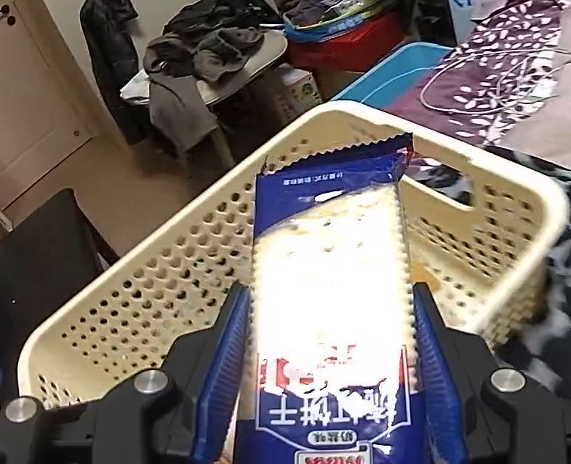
Operator: Find any basket and give the pixel.
Robot: <156, 274>
